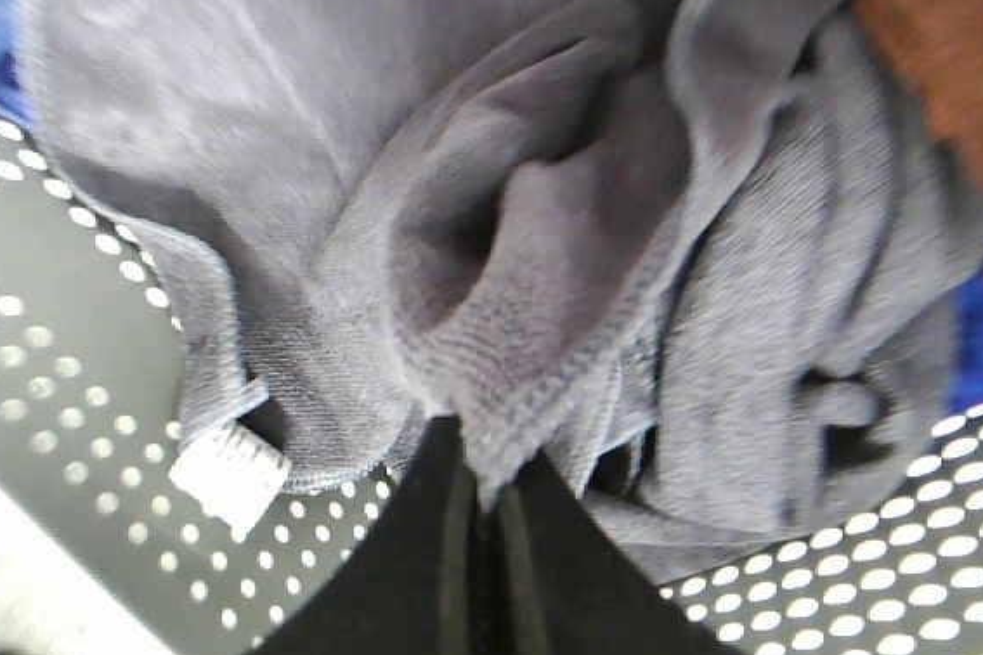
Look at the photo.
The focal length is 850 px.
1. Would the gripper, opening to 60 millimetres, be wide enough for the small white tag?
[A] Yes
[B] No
[A] Yes
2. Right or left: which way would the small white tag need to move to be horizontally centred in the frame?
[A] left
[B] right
[B] right
